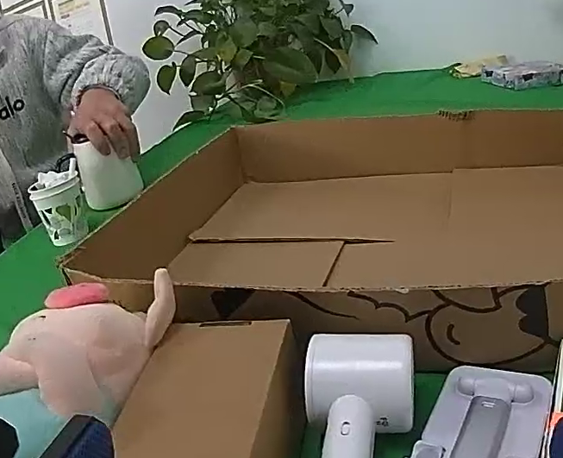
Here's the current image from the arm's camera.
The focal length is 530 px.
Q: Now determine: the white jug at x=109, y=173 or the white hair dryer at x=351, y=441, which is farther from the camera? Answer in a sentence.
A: Comparing the white jug at x=109, y=173 with the white hair dryer at x=351, y=441, the object at greater depth is the white jug.
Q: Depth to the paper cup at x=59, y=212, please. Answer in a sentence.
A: The paper cup at x=59, y=212 is at a depth of 70.9 centimetres.
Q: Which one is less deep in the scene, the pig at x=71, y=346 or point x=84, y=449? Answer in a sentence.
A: Of the two, the pig at x=71, y=346 and point x=84, y=449, the one nearest the camera is point x=84, y=449.
